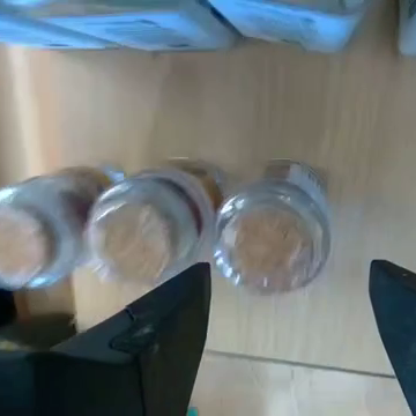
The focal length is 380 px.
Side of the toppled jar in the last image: right.
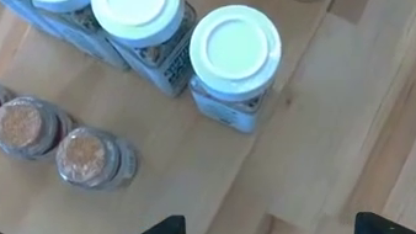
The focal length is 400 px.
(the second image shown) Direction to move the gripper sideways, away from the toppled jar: right.
